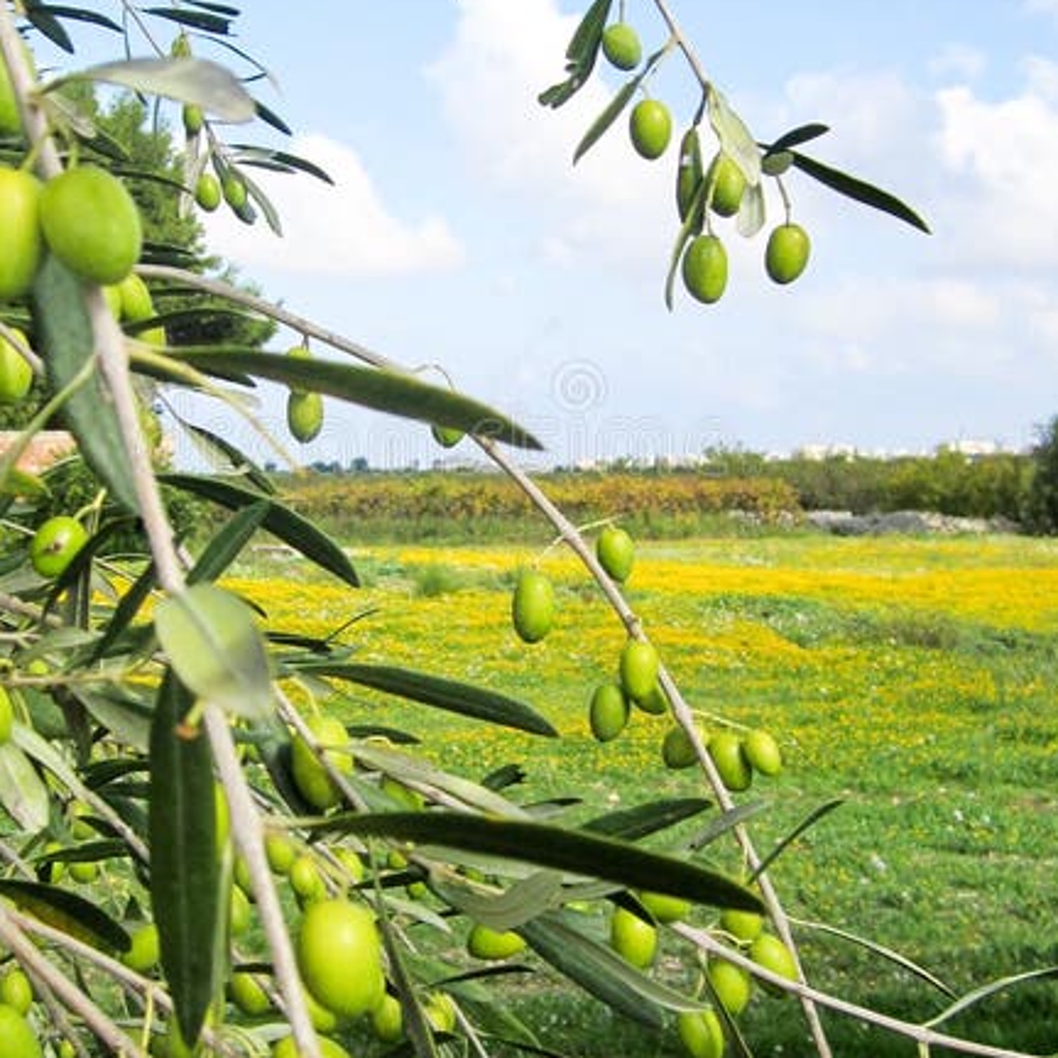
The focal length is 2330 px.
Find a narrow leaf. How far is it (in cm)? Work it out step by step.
Pixel: (557, 853)
Opposite edges: (346, 814), (762, 902)
Size in the image = √((762 − 346)² + (902 − 814)²) = 425 px
Actual size ≈ 6.5 cm
Depth = focal length × actual size ÷ size in the image = 2330 × 6.5 ÷ 425 = 35.6 cm
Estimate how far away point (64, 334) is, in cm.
35.4
